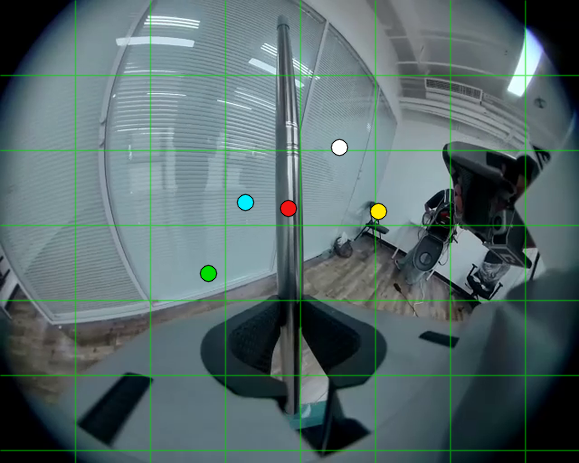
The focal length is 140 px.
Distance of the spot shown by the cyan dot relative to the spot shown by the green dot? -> roughly 0.556 m
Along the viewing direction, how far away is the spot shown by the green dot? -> About 0.844 m.
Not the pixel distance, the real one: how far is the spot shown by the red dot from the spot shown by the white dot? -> Approximately 1.260 m.
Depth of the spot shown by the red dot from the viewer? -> That's 0.092 m.
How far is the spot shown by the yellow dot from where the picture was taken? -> 2.210 m or so.
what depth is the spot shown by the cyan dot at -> Somewhere near 0.787 m.
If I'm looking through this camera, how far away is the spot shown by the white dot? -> About 1.041 m.
